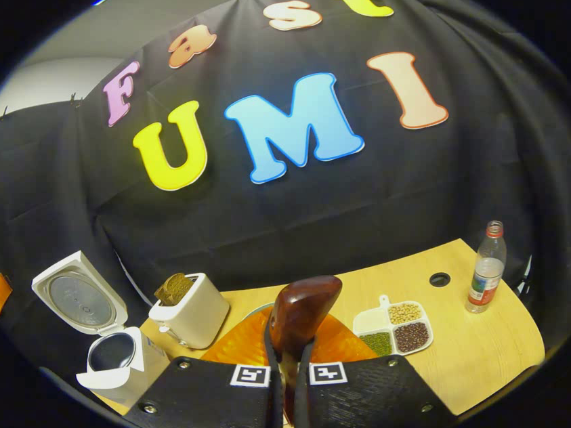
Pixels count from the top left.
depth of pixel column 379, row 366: 61 mm
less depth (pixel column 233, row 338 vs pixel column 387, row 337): Pixel column 233, row 338
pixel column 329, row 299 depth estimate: 85 mm
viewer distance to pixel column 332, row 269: 725 mm
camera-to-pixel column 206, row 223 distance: 752 mm
